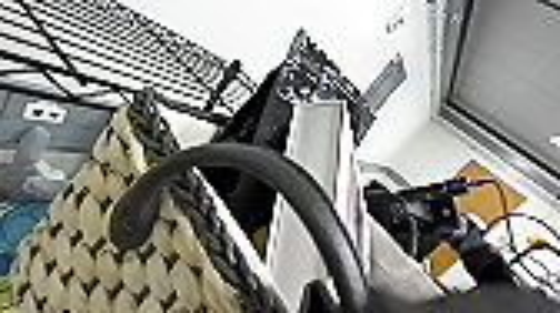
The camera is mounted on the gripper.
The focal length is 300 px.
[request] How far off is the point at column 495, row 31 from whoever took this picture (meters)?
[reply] 2.22 m
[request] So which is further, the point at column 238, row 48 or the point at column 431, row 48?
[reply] the point at column 431, row 48
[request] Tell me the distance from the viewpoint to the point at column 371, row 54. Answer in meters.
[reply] 1.51 m
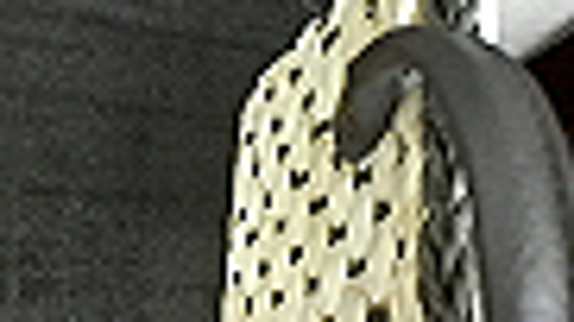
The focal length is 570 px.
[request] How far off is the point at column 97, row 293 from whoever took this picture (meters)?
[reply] 0.41 m
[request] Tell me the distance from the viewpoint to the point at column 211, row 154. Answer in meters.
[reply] 0.45 m
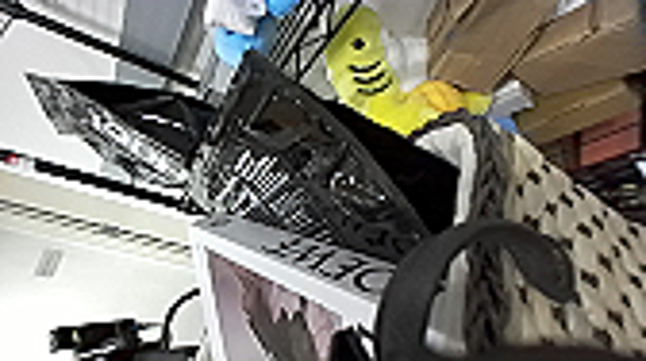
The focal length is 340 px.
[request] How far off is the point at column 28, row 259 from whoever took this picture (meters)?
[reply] 2.08 m
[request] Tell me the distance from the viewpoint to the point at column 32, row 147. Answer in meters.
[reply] 1.16 m
